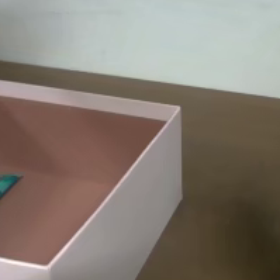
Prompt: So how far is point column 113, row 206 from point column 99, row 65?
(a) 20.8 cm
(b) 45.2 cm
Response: b

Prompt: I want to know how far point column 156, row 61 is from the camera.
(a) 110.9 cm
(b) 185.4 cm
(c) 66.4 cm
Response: c

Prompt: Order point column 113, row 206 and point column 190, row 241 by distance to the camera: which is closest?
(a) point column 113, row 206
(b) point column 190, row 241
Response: a

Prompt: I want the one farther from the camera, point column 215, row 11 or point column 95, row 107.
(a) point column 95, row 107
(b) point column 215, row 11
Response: b

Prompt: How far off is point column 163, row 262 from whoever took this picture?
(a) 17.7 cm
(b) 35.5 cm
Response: b

